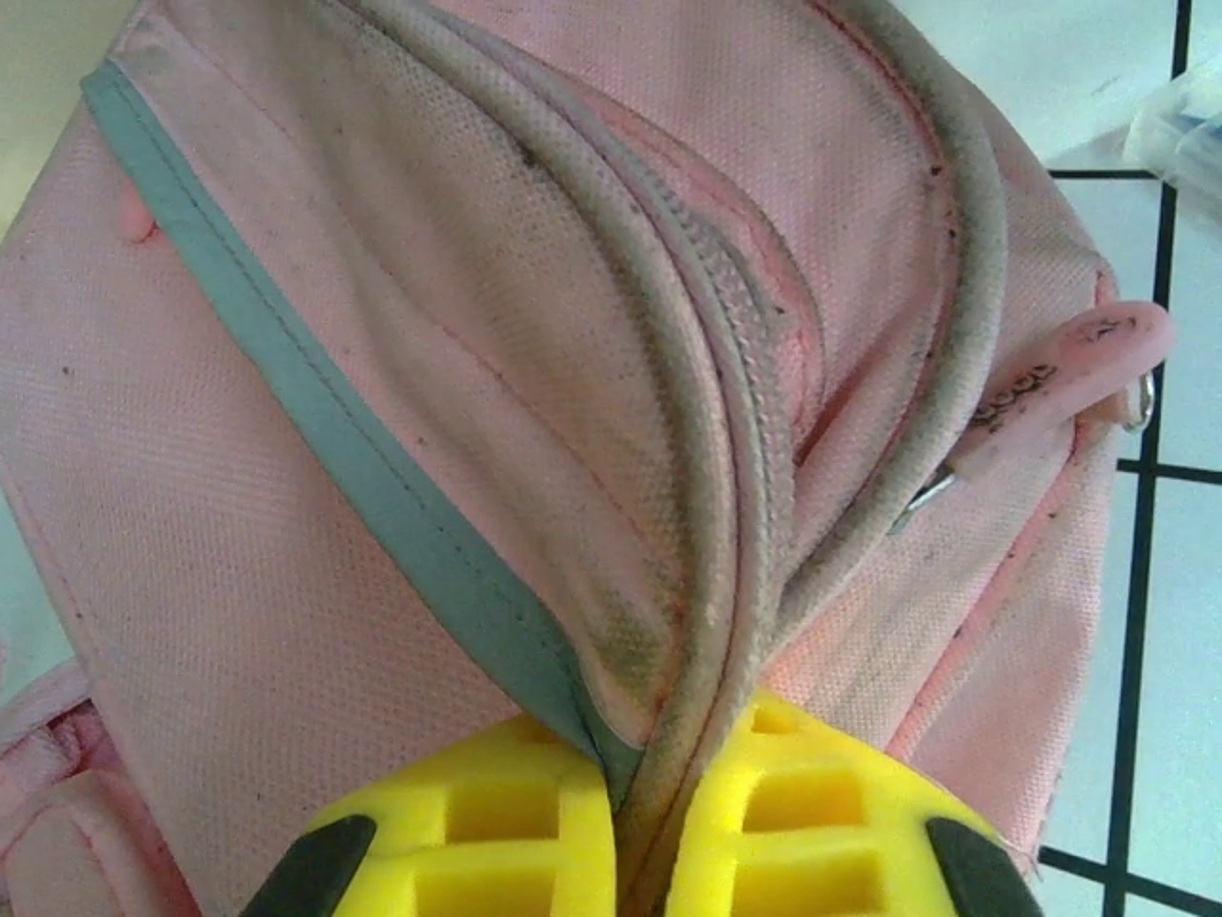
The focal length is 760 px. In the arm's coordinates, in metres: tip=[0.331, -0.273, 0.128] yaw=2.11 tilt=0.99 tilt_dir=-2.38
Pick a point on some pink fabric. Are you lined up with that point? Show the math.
Pink fabric: pixel (384, 383)
Spot straight below the gripper: (618, 737)
Error right in the image ≈ -0.020 m
Error up in the image ≈ 0.038 m
Image right, in the arm's axes = (cos(yaw), sin(yaw)) = (cos(2.11), sin(2.11)) = (-0.513, 0.858)
Image up, in the arm's axes = (-sin(yaw), cos(yaw)) = (-0.858, -0.513)
Move = error right * image right + error up * image up = -0.020 * (-0.513, 0.858) + 0.038 * (-0.858, -0.513) = (-0.022, -0.037) m
Goal = tip + move = (0.331, -0.273) + (-0.022, -0.037) = (0.309, -0.310) m
Distance to move = sqrt((-0.022)^2 + (-0.037)^2) = 0.043 m
Lined up (within 0.02 m)? 0.043 >= 0.02, so no
